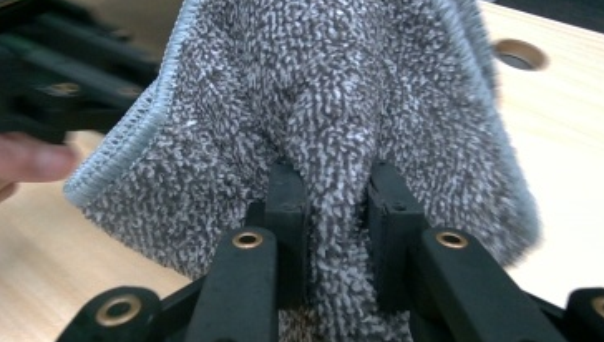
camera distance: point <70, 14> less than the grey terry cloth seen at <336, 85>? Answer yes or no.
no
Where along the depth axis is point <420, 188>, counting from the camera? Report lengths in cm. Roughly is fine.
11
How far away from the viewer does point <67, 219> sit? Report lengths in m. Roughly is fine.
0.22
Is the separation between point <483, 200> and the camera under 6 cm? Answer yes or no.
no
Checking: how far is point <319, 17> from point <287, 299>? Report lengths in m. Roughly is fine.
0.07
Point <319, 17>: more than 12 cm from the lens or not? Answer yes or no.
no
